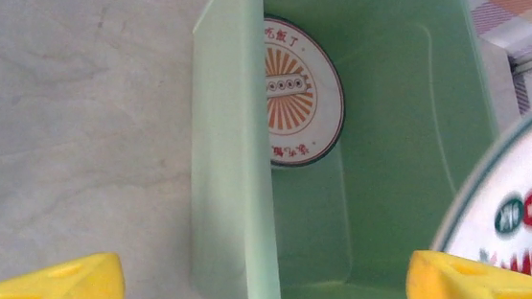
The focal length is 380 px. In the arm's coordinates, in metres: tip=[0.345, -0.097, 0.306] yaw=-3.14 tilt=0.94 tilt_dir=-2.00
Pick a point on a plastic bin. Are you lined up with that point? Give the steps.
Plastic bin: at (302, 250)
Where the gripper would land if lowered vertically: (98, 274)
Gap right in the picture ≈ 0.213 m
Gap up in the picture ≈ 0.026 m
Picture right, in the arm's axes = (cos(yaw), sin(yaw)) = (cos(-3.14), sin(-3.14)) = (-1.000, -0.002)
Picture up, in the arm's axes = (-sin(yaw), cos(yaw)) = (0.002, -1.000)
Move = gap right * picture right + gap up * picture up = 0.213 * (-1.000, -0.002) + 0.026 * (0.002, -1.000) = (-0.213, -0.026) m
Goal = tip + move = (0.345, -0.097) + (-0.213, -0.026) = (0.132, -0.123) m
Distance to move = sqrt((-0.213)^2 + (-0.026)^2) = 0.215 m
Lined up (within 0.02 m)? 0.215 >= 0.02, so no
